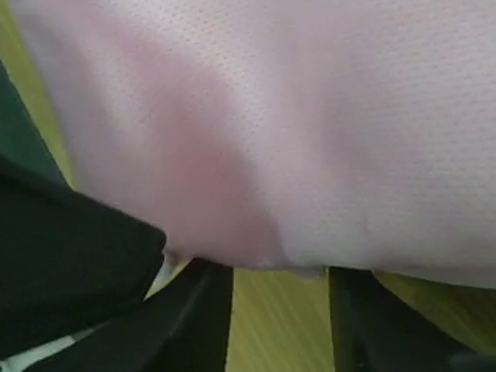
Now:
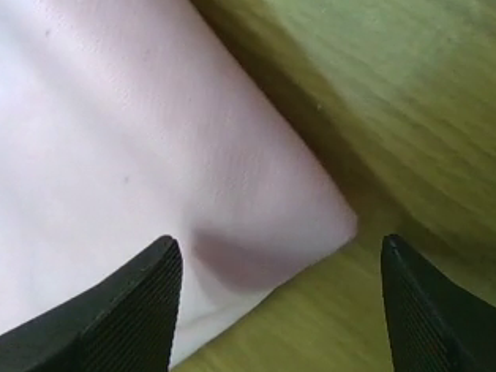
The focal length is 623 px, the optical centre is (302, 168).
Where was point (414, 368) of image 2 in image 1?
on the gripper
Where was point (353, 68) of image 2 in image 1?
out of view
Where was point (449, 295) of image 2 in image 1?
on the gripper
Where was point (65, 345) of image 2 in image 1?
on the gripper
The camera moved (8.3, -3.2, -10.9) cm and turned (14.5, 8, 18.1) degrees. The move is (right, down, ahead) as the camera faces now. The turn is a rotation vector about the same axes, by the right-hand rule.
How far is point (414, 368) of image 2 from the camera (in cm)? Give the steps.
In image 1: it moves with the camera, so can't triangulate
Estimated depth ≈ 10.9 cm
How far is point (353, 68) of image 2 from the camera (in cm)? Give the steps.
In image 1: out of view, so can't triangulate
Estimated depth ≈ 14.5 cm
